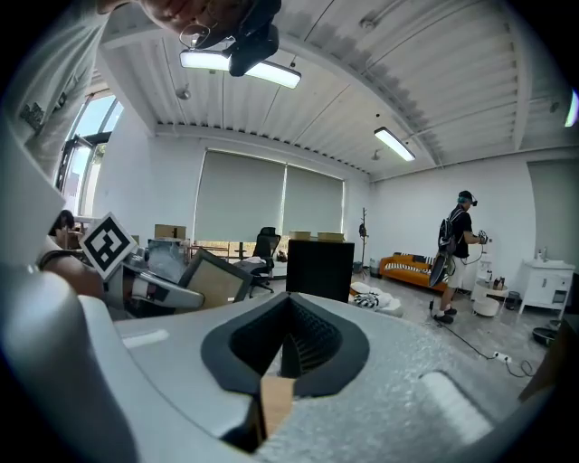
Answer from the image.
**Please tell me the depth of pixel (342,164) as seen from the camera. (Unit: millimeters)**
About 2988 mm

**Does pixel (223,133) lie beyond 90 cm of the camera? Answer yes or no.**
Yes

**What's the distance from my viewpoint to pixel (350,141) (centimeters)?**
About 213 cm

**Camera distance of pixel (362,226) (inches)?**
About 110 in

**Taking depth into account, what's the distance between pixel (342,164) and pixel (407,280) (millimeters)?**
About 2895 mm

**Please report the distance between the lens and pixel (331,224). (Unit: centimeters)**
About 320 cm

